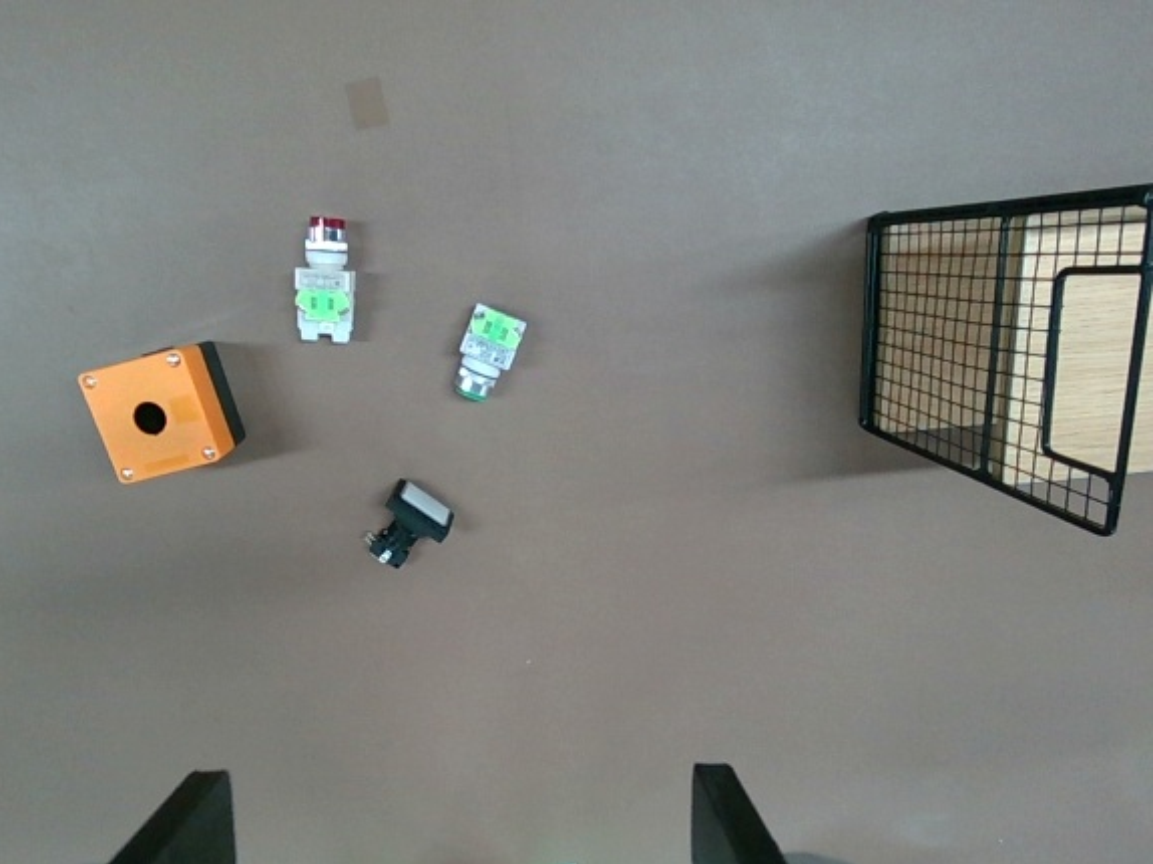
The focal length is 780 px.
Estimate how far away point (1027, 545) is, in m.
0.635
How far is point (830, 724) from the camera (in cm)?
67.6
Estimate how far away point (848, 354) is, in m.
0.583
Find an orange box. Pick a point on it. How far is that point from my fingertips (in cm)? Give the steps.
Where the fingertips would meet: at (467, 785), depth: about 16.4 cm
Orange box: at (163, 410), depth: about 51.1 cm
Forward = object depth - fingertip depth = 51.1 - 16.4 = 34.7 cm
Right of the fingertips: about -22.2 cm
Down from the fingertips: about -11.5 cm
Total distance = sqrt(forward^2 + right^2 + down^2) = sqrt(34.7^2 + (-22.2)^2 + (-11.5)^2) = 42.8 cm
